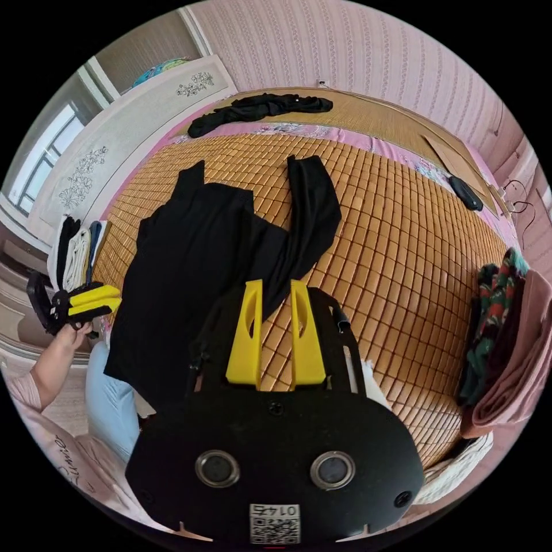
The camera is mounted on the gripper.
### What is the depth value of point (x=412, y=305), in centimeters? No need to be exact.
21 centimeters

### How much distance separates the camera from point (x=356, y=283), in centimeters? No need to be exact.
23 centimeters

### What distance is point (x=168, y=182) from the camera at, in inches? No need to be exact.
16 inches

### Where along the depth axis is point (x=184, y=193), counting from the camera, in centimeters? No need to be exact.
36 centimeters

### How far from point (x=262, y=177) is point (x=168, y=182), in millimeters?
363 millimeters

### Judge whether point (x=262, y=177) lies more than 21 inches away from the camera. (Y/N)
N

